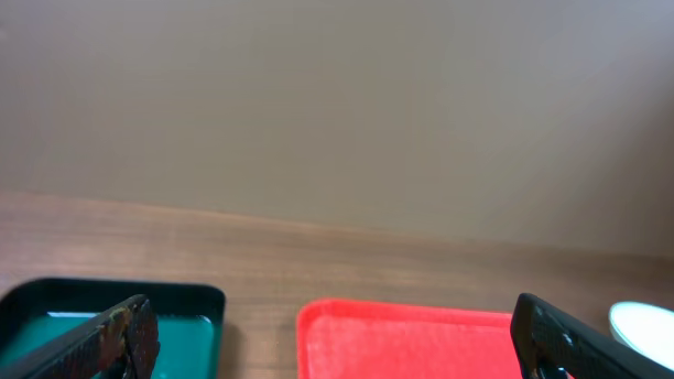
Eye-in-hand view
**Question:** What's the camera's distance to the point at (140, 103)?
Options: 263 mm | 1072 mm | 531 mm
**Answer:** 531 mm

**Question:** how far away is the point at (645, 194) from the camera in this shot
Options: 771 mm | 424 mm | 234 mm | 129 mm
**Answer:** 771 mm

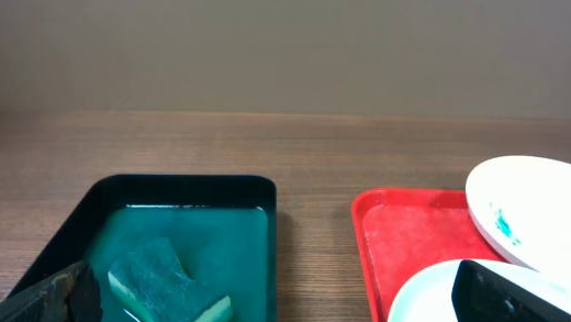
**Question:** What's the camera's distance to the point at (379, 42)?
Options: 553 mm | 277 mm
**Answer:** 553 mm

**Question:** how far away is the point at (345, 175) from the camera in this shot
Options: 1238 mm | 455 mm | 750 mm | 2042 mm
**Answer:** 455 mm

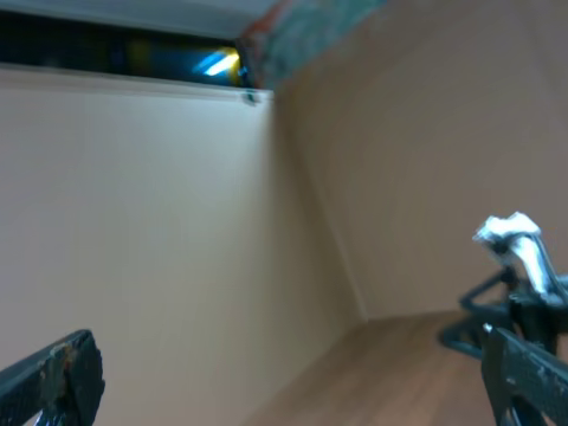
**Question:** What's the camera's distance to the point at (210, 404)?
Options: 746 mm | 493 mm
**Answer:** 746 mm

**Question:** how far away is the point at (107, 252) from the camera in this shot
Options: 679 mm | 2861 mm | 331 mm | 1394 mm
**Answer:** 679 mm

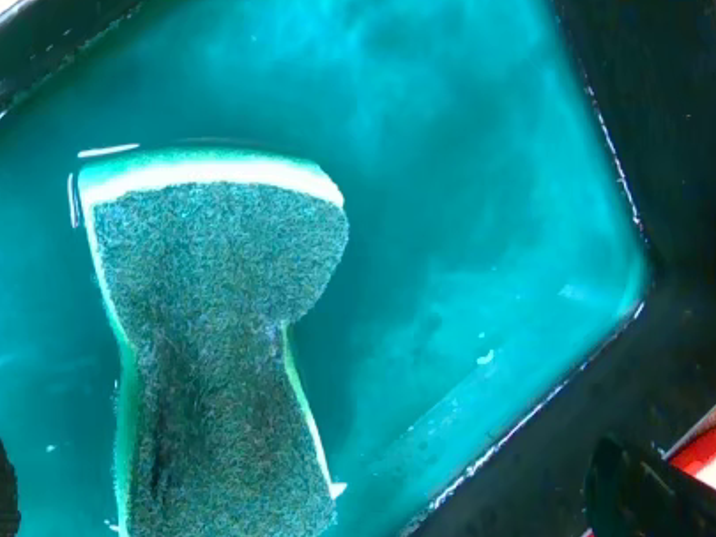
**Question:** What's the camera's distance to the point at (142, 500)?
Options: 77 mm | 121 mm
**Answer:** 121 mm

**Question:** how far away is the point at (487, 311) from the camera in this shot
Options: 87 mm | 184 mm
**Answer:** 184 mm

